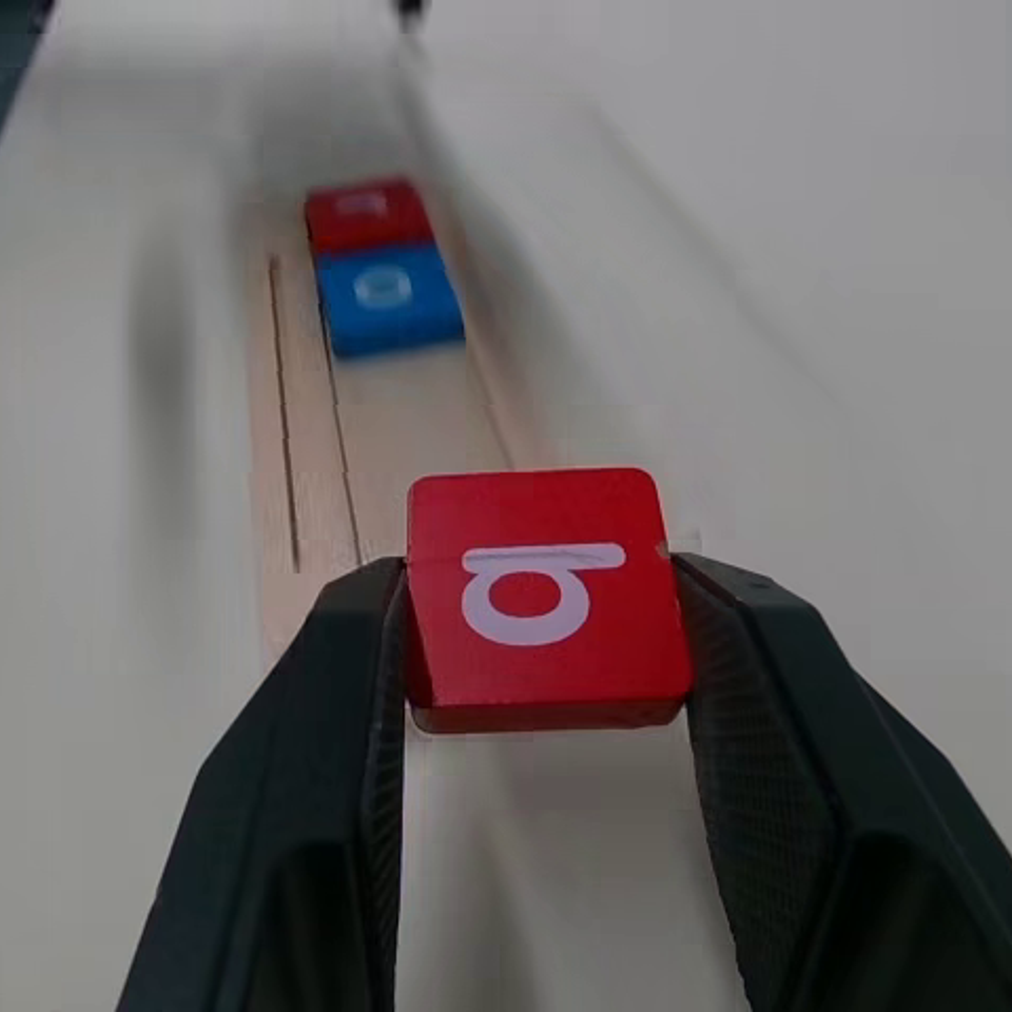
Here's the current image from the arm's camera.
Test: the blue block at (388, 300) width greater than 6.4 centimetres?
No
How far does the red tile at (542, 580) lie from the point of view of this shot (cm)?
About 9.6 centimetres
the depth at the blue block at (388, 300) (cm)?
About 19.9 centimetres
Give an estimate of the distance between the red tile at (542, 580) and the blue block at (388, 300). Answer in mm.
About 121 millimetres
